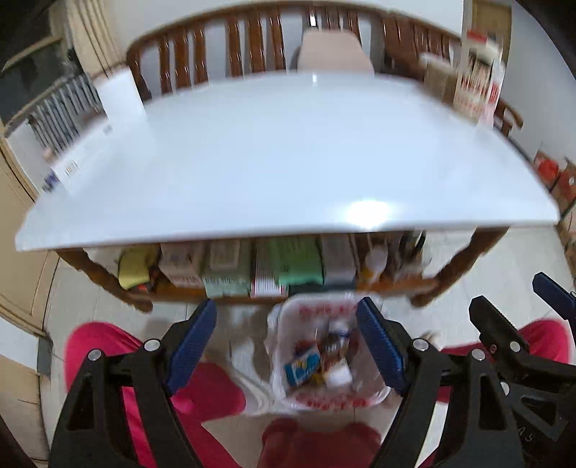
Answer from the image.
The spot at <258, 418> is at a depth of 46.6 cm.
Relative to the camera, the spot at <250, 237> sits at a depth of 16.9 cm.
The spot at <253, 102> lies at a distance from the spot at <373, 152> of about 22.0 cm.
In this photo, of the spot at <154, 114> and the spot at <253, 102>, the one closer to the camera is the spot at <253, 102>.
